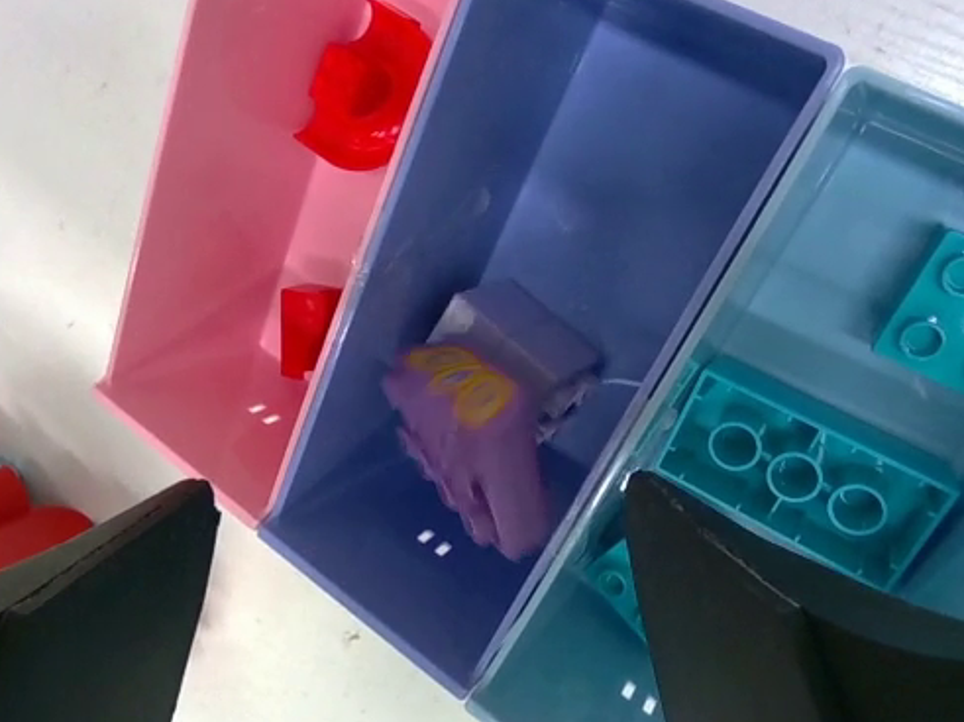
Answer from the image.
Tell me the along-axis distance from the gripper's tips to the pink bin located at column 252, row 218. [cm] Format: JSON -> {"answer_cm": 12.8}
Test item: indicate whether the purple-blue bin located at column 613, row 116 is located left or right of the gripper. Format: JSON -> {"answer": "right"}
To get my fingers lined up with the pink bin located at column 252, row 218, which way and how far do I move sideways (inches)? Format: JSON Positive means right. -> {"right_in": -2.3}
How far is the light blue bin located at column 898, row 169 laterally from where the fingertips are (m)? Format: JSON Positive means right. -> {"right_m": 0.115}
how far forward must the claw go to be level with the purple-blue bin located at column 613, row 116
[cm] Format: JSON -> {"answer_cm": 11.6}
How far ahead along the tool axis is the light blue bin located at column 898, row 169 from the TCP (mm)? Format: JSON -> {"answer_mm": 78}
